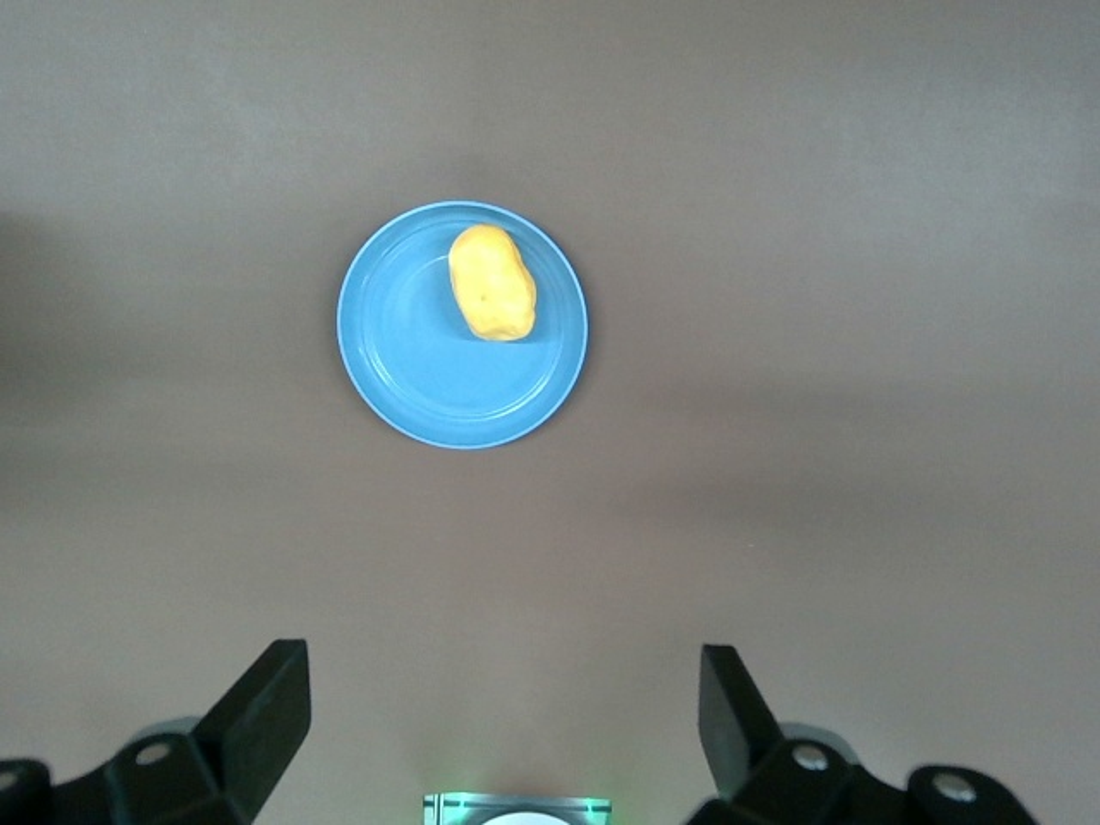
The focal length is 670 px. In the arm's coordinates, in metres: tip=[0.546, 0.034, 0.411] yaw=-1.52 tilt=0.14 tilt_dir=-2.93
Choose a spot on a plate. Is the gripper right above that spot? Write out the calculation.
Plate: pixel (430, 370)
Where the gripper would land: (525, 367)
Error right in the image ≈ -0.079 m
Error up in the image ≈ -0.001 m
Image right, in the arm's axes = (cos(yaw), sin(yaw)) = (cos(-1.52), sin(-1.52)) = (0.051, -0.999)
Image up, in the arm's axes = (-sin(yaw), cos(yaw)) = (0.999, 0.051)
Move = error right · image right + error up · image up = -0.079 · (0.051, -0.999) + (-0.001) · (0.999, 0.051) = (-0.005, 0.079) m
Target = tip + move = (0.546, 0.034) + (-0.005, 0.079) = (0.541, 0.113) m
Length of the move = √((-0.005)² + 0.079²) = 0.079 m
Lined up (within 0.02 m)? 0.079 ≥ 0.02, so no
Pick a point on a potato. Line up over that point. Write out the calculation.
Potato: pixel (492, 284)
Where the gripper would land: (525, 367)
Error right in the image ≈ -0.023 m
Error up in the image ≈ 0.071 m
Image right, in the arm's axes = (cos(yaw), sin(yaw)) = (cos(-1.52), sin(-1.52)) = (0.051, -0.999)
Image up, in the arm's axes = (-sin(yaw), cos(yaw)) = (0.999, 0.051)
Move = error right · image right + error up · image up = -0.023 · (0.051, -0.999) + 0.071 · (0.999, 0.051) = (0.070, 0.027) m
Target = tip + move = (0.546, 0.034) + (0.070, 0.027) = (0.616, 0.061) m
Length of the move = √(0.070² + 0.027²) = 0.075 m
Lined up before moving (within 0.02 m)? 0.075 ≥ 0.02, so no
